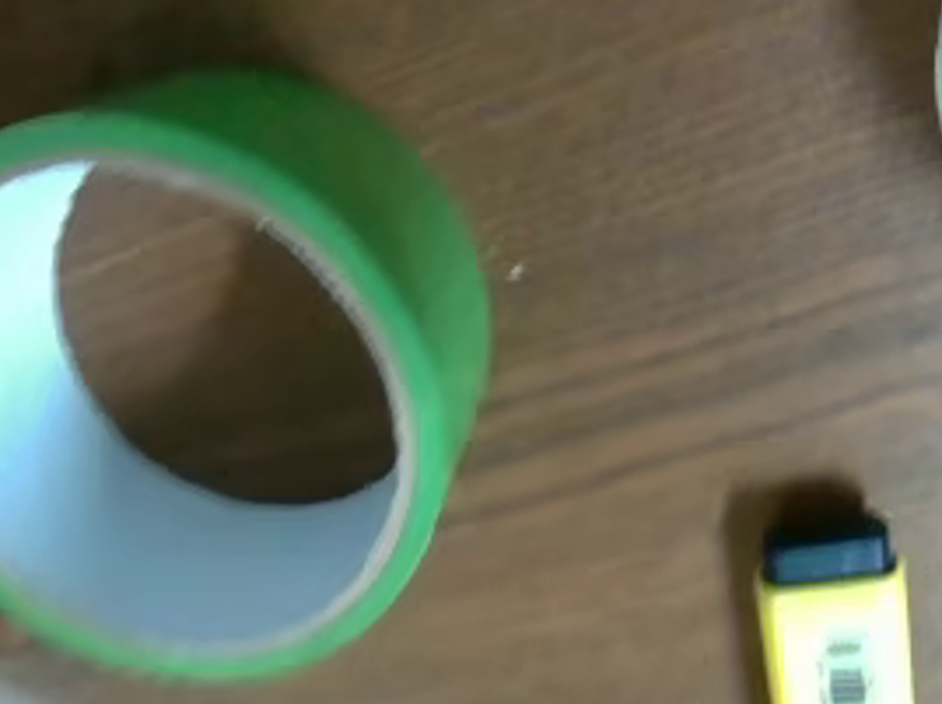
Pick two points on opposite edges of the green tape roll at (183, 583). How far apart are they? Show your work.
True size ≈ 8.9 cm
Edges: (103, 107), (267, 672)
Size in the image = √((267 - 103)² + (672 - 107)²) = 588 px
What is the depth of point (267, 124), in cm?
16.3
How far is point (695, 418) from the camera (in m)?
0.208
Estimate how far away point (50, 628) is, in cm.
18.9
